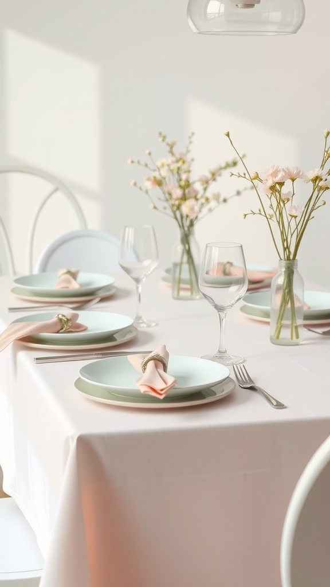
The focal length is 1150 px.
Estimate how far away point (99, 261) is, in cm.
348.2
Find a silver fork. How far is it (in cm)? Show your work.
Pixel: (56, 306)
Opposite edges: (7, 309), (98, 301)
Apparent size = √((98 - 7)² + (309 - 301)²) = 91 px
Real size ≈ 20.8 cm
Distance from the camera = focal length × real size / apparent size = 1150 × 20.8 / 91 = 262.9 cm
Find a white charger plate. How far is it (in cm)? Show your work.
Pixel: (152, 400)
Opposite edges: (74, 386), (231, 392)
Apparent size = √((231 - 74)² + (392 - 386)²) = 157 px
Real size ≈ 24.7 cm
Distance from the camera = focal length × real size / apparent size = 1150 × 24.7 / 157 = 180.9 cm
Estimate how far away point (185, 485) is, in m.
1.722
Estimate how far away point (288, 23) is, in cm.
235.7
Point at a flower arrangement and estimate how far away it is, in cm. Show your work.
Pixel: (181, 196)
Opposite edges: (162, 133), (197, 295)
Apparent size = √((197 - 162)² + (295 - 133)²) = 166 px
Real size ≈ 38.3 cm
Distance from the camera = focal length × real size / apparent size = 1150 × 38.3 / 166 = 265.3 cm
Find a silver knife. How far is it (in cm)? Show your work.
Pixel: (87, 356)
Opposite edges: (34, 361), (150, 350)
Apparent size = √((150 - 34)² + (361 - 350)²) = 117 px
Real size ≈ 21.5 cm
Distance from the camera = focal length × real size / apparent size = 1150 × 21.5 / 117 = 211.3 cm
